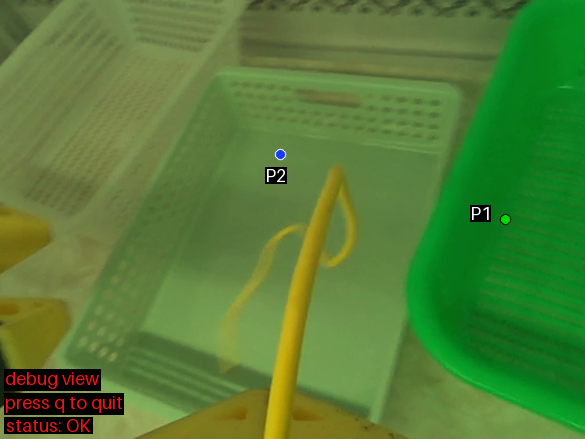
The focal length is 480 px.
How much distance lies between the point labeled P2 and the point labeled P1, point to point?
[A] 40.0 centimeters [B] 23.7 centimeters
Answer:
[B] 23.7 centimeters
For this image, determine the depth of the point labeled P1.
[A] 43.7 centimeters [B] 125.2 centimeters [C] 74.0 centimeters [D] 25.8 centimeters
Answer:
[A] 43.7 centimeters
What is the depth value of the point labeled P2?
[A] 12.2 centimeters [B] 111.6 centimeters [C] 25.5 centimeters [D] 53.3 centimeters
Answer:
[D] 53.3 centimeters
